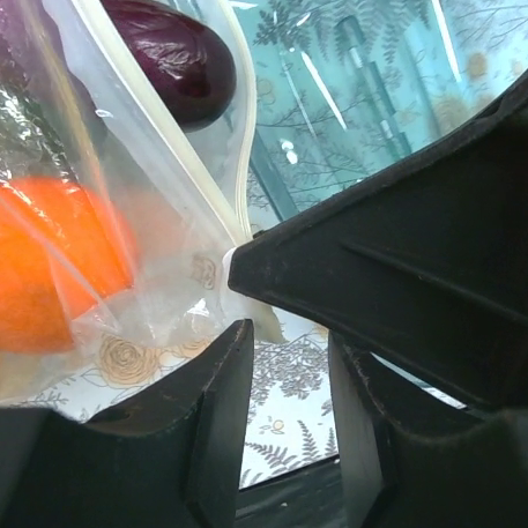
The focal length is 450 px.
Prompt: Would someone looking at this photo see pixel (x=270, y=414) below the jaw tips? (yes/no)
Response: yes

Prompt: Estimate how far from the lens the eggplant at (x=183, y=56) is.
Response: 157 mm

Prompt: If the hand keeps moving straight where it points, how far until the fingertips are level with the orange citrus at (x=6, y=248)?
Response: 35 mm

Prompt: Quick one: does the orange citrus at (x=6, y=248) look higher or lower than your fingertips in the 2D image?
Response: higher

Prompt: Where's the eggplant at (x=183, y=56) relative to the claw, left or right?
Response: left

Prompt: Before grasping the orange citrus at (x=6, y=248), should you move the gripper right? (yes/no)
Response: no

